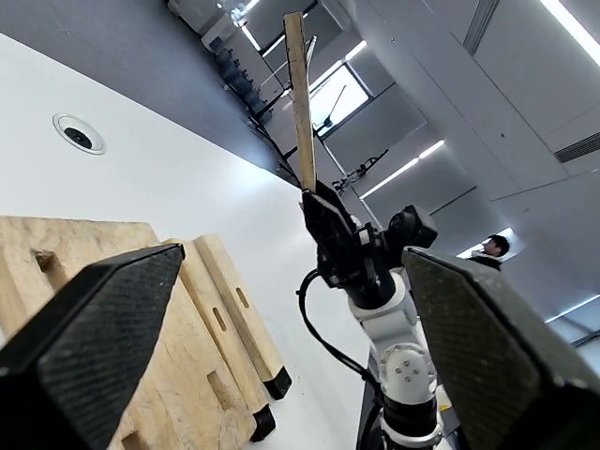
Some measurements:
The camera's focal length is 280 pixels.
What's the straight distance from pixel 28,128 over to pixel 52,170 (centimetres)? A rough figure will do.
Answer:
About 5 centimeters
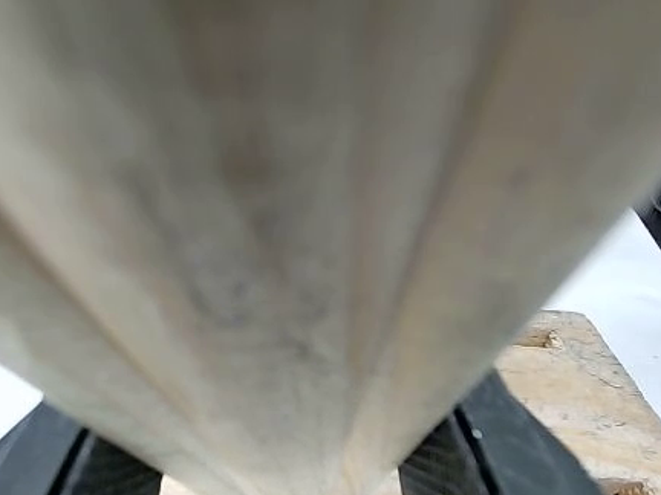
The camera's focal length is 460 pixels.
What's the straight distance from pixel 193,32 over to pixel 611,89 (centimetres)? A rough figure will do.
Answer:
About 3 centimeters
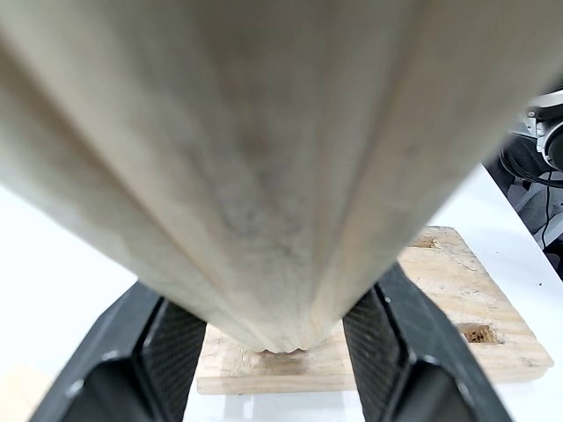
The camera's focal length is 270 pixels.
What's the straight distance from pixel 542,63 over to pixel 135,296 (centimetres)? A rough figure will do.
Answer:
About 8 centimeters
